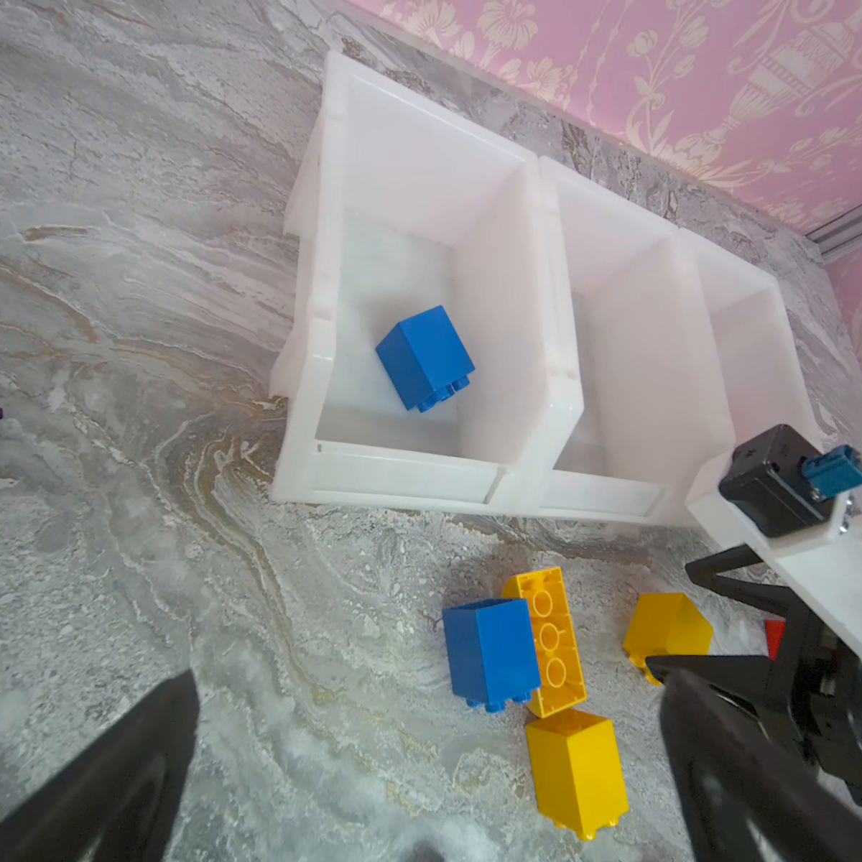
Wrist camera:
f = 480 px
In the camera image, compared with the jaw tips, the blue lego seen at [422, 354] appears higher.
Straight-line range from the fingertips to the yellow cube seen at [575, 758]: 18.1 centimetres.
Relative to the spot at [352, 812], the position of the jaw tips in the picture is higher.
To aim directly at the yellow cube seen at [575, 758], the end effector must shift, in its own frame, down.
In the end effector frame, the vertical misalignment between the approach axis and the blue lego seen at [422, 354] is 0.6 centimetres up.
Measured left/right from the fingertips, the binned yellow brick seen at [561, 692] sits 6.9 centimetres right.
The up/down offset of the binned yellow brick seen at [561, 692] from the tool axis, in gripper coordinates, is 14.2 centimetres down.
